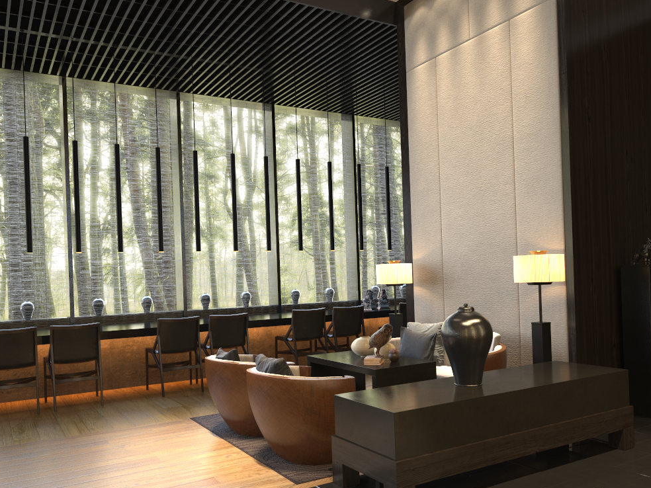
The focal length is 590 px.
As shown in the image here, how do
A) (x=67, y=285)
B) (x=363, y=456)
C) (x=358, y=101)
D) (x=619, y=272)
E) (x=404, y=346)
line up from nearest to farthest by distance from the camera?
(x=363, y=456)
(x=619, y=272)
(x=404, y=346)
(x=67, y=285)
(x=358, y=101)

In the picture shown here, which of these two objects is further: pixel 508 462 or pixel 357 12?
pixel 357 12

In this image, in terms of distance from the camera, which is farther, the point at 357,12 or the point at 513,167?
the point at 357,12

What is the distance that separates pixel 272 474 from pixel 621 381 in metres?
2.34

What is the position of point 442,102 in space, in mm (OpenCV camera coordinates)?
(1165, -1404, 5924)

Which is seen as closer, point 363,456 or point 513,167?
point 363,456

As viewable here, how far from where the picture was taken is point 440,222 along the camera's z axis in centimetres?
594

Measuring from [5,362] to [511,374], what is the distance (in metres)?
4.59

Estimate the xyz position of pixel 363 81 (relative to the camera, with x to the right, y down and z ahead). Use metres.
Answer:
(0.54, -2.30, 8.43)

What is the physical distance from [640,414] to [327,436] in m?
2.70

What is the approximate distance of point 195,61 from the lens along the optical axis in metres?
7.40

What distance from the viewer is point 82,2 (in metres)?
5.79

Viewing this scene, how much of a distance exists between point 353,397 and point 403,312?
4706mm

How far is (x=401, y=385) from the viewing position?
3549mm

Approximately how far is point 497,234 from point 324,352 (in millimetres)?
2856

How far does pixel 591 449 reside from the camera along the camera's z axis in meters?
3.77

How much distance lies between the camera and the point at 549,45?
15.8 ft

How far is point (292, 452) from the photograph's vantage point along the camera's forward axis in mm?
3672

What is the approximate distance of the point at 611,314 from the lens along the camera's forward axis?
4.77m

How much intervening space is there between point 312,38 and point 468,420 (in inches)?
204

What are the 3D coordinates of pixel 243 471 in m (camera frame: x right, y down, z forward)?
(-0.52, 1.43, 3.61)

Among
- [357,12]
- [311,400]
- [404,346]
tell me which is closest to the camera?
[311,400]

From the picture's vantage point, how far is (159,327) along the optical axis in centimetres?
622
